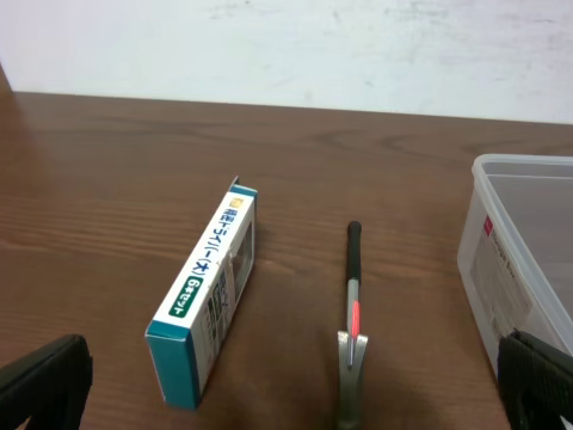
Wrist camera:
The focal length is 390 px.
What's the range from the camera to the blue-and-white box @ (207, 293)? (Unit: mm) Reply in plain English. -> The blue-and-white box @ (207, 293) has a depth from the camera of 219 millimetres.
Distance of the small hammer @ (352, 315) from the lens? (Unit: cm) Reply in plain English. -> From the viewpoint of this photo, the small hammer @ (352, 315) is 26.0 centimetres away.
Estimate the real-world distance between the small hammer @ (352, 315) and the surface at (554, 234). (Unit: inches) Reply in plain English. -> A straight line from the small hammer @ (352, 315) to the surface at (554, 234) would be 7.6 inches long.
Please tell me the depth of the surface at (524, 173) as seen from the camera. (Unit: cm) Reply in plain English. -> The estimated depth of the surface at (524, 173) from the camera is 27.4 centimetres.
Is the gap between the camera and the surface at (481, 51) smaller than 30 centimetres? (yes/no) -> no
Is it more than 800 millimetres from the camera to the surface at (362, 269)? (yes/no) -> no
